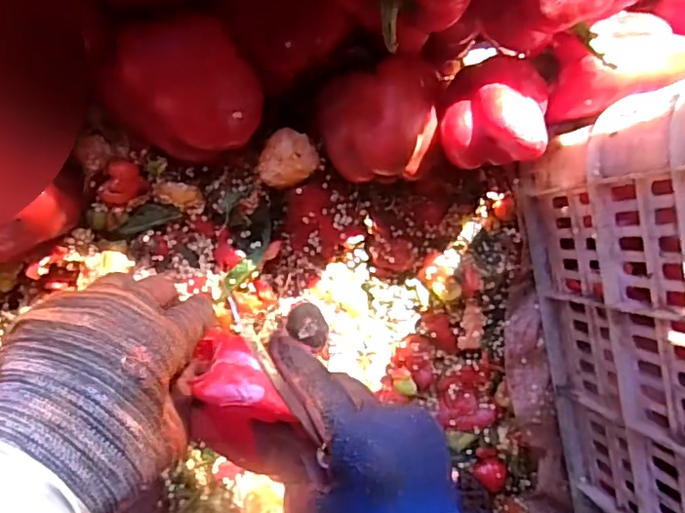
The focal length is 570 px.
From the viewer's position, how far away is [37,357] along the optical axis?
24.1 cm

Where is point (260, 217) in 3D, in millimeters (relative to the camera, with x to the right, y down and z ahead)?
(-62, -29, 429)

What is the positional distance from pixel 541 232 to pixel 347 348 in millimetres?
185

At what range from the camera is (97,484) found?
0.231 meters

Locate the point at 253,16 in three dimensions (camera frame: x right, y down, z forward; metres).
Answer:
(-0.059, -0.160, 0.382)

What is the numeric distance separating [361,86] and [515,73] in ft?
0.373

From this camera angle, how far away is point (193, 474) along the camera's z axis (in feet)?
1.419

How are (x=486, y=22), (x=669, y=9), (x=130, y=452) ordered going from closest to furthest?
(x=130, y=452)
(x=486, y=22)
(x=669, y=9)

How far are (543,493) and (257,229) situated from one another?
1.054 ft

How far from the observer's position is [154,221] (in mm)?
429

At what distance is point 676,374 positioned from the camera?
34.2 cm

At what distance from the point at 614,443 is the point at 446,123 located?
265 millimetres

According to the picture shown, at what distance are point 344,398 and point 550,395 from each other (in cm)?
28.5

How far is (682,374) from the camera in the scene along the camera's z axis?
1.113ft

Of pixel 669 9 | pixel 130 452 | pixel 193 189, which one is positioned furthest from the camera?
pixel 669 9

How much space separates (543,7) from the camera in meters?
0.347

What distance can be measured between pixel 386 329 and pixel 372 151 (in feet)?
0.514

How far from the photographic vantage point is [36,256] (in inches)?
15.86

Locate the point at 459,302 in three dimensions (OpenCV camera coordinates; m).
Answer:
(0.096, 0.038, 0.471)

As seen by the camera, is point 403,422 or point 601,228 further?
point 601,228

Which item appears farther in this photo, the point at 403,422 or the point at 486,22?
the point at 486,22

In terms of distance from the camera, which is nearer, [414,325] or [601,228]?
[601,228]

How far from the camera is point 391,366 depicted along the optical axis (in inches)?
18.81
